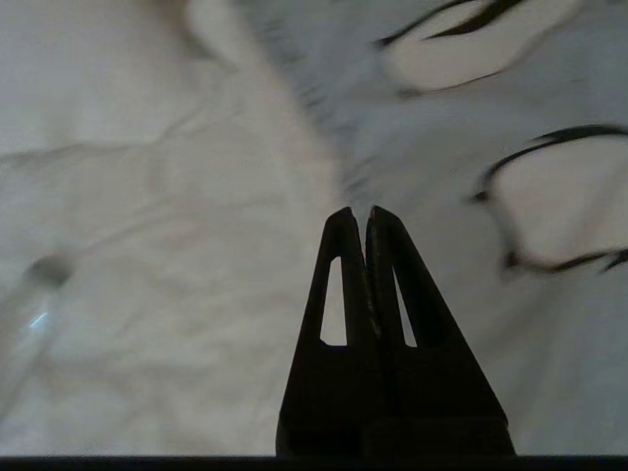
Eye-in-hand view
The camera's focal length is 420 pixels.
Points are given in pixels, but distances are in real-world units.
Measure the straight-line distance from the point at (569, 392) to the point at (475, 138). No need to be exact. Tell me briefly.
Close to 131mm.
Estimate the camera's range to the point at (218, 259). No need to be exact. Tell me briefly.
Somewhere near 450mm.
If I'm looking through this camera, how far away is the point at (444, 61)? No need to be exact. Tell me briefly.
Depth: 241mm.
What depth does the camera see the point at (475, 138) at? No need to be exact. Tell me briefly.
I'd estimate 218mm.
Along the viewing direction, how far away is the point at (275, 315)? No need to be exact. Tell me briefly.
408mm.
What is the true 3D distance from the point at (444, 61) to the point at (526, 31)? No need to be exact. Tell me briefly.
Straight line: 45mm.
Give me the range from the camera to the point at (5, 191). No need to be exact. Tell me briefly.
Its depth is about 523mm.
